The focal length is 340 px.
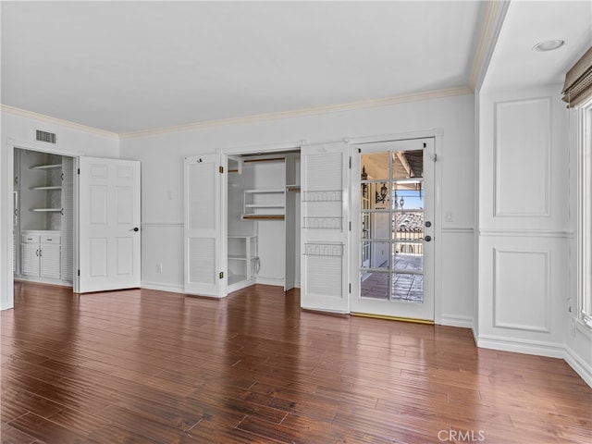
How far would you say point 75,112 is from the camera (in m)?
4.42

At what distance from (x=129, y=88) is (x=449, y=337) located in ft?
13.6

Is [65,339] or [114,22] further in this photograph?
[65,339]

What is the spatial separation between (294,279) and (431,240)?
247cm

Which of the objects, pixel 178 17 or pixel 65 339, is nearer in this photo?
pixel 178 17

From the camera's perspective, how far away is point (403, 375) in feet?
8.01

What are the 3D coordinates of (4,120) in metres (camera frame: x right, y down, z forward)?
(-3.65, -1.27, 4.21)

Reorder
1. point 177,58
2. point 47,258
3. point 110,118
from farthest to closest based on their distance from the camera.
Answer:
point 47,258 → point 110,118 → point 177,58

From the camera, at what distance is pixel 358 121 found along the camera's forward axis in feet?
13.2

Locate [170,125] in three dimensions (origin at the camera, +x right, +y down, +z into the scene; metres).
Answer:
(-1.88, -1.45, 5.07)

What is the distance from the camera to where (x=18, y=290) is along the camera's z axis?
17.2 feet

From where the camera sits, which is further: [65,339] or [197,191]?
[197,191]

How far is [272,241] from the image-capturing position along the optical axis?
18.7 ft

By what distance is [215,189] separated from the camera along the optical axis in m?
4.79

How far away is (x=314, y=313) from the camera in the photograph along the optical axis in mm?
4078

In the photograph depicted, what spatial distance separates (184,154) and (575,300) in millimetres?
4875

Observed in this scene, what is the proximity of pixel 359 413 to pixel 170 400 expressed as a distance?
1.15 m

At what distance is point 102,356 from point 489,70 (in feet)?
12.5

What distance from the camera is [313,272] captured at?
4.21 meters

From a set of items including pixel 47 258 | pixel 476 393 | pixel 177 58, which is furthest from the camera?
pixel 47 258

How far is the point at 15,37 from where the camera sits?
2.57 metres

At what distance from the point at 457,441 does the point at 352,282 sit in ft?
7.72

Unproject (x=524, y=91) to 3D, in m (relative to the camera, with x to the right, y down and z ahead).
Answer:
(1.95, -1.12, 2.88)
